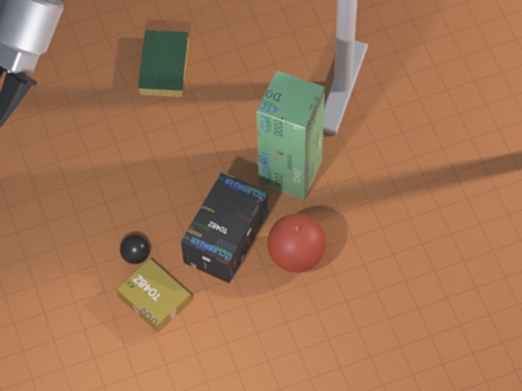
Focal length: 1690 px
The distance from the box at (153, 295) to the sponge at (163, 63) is 1.2ft.
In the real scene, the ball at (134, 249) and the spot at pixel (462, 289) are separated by 1.5ft, point to point.
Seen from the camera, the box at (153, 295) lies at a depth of 7.6ft.
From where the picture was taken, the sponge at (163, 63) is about 8.2ft away.
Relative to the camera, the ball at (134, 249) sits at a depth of 7.7ft.
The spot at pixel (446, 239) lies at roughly 7.8ft from the camera.
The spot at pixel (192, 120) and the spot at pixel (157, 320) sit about 1.1ft from each other.
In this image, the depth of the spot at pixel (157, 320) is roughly 7.6ft.
